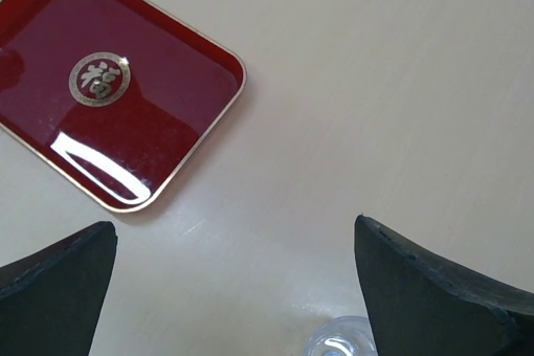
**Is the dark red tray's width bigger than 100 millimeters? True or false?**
true

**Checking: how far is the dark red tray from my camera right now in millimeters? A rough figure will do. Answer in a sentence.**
From where the picture was taken, the dark red tray is about 355 millimeters away.

